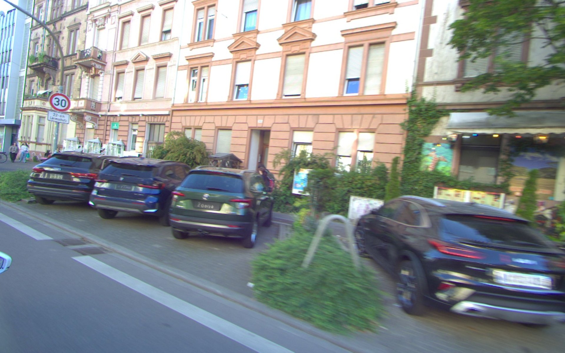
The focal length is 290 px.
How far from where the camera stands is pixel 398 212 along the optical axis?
16.2 ft

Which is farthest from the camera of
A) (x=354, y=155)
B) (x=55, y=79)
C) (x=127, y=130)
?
(x=55, y=79)

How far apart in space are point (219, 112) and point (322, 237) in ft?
39.0

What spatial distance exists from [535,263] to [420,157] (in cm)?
814

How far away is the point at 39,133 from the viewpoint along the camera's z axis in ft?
86.9

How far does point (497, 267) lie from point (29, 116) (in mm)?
35784

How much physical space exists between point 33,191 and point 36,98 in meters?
25.5

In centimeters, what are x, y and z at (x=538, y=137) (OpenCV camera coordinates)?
(775, -138, 883)

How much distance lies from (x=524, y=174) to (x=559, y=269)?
25.7 feet

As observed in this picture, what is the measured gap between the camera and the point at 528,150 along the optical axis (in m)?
9.23

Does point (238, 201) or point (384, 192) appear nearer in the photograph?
point (238, 201)

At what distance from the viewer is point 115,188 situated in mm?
6690

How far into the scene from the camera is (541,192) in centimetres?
912

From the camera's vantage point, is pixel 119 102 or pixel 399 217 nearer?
pixel 399 217

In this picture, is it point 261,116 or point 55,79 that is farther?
point 55,79

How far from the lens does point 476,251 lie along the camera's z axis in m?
3.21

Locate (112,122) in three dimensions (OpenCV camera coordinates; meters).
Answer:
(-12.90, -4.46, 21.85)

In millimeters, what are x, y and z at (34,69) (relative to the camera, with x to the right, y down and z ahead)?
(-23581, -10467, 27499)

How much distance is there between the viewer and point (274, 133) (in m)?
14.2

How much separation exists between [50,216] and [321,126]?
998 centimetres

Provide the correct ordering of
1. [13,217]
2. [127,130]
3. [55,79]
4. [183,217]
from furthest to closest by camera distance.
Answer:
[55,79] > [127,130] > [13,217] > [183,217]

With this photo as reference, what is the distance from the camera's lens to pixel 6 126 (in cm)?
3350

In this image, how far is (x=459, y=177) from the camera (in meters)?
10.4
